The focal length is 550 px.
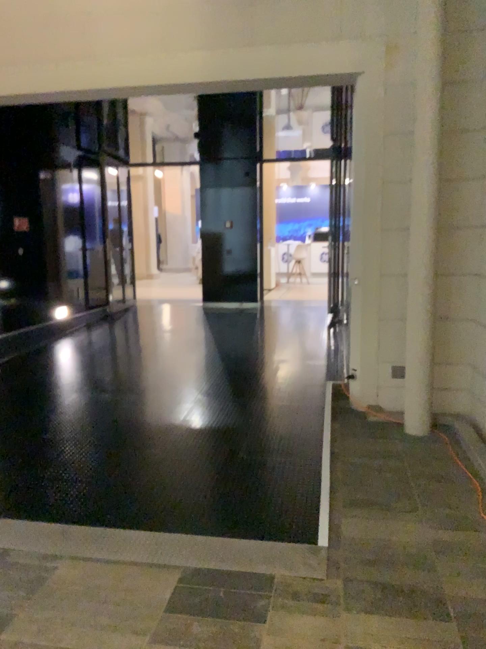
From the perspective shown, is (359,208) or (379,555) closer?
(379,555)

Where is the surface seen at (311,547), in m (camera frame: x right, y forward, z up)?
(0.35, 2.78, -1.17)

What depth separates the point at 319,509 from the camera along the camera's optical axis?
316 cm

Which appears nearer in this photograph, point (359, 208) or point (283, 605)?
point (283, 605)

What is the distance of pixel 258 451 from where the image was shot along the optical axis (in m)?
3.89

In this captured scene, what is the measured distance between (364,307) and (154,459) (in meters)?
2.31

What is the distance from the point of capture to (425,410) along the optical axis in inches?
175

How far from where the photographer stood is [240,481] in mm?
3443

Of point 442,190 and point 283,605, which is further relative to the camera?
point 442,190

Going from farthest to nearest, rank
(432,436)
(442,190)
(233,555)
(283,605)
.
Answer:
(442,190) → (432,436) → (233,555) → (283,605)

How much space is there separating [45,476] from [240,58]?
3.76 m

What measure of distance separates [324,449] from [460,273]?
6.39ft

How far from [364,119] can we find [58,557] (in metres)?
4.03

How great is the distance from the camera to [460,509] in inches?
126

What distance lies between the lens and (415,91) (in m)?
4.12

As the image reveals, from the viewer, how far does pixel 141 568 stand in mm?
2635

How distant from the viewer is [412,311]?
14.1ft

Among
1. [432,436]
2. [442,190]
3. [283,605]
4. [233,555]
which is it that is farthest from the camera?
[442,190]

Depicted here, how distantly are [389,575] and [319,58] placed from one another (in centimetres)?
402

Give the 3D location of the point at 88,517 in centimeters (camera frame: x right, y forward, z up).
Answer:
(-88, 313, -114)

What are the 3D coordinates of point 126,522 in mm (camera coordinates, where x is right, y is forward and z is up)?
(-645, 3053, -1144)

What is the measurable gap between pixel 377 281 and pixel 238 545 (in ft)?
9.17

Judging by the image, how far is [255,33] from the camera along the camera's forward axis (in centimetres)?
481
